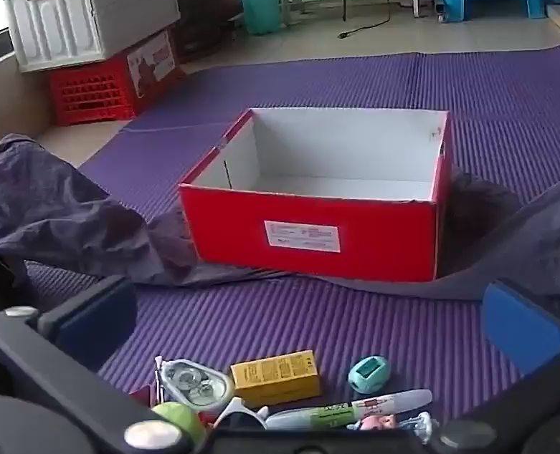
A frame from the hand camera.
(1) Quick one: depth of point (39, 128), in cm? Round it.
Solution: approx. 121 centimeters
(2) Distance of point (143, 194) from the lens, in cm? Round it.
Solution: approx. 83 centimeters
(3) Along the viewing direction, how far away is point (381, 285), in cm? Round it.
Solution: approx. 55 centimeters
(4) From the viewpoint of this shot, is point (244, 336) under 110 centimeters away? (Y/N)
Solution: Y
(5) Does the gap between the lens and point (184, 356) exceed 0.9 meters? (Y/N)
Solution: N
